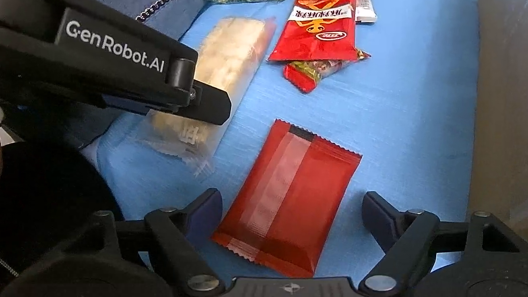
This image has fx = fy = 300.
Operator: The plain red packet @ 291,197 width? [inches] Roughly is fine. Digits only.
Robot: 2
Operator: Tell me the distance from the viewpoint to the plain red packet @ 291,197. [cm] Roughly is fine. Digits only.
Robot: 15
